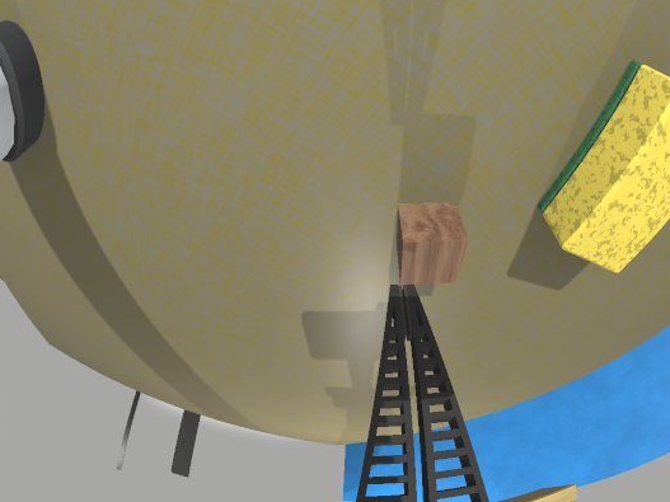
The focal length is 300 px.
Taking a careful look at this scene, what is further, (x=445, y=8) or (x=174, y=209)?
(x=174, y=209)

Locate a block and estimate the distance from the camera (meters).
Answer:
[430,243], 0.117 meters

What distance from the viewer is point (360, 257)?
165 millimetres

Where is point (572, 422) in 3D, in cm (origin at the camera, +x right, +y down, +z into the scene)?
(41.3, 30.5, 33.8)

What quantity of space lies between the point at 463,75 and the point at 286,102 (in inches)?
2.69

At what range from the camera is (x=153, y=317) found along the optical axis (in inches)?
9.77

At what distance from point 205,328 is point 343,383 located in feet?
0.557

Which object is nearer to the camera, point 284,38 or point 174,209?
point 284,38

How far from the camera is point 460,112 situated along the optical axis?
10.0 centimetres

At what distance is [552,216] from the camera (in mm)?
113

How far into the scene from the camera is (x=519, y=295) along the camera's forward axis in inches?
7.17

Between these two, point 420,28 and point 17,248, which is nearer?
point 420,28

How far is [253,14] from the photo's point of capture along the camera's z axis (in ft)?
0.258

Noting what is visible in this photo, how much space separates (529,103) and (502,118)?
0.046 feet

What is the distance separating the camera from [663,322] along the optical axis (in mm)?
220

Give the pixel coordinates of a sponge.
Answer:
[629, 170]

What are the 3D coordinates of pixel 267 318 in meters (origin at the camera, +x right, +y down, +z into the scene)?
(-0.052, 0.052, 0.222)

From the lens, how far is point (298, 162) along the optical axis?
0.124 meters

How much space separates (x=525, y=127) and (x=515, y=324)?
0.576ft
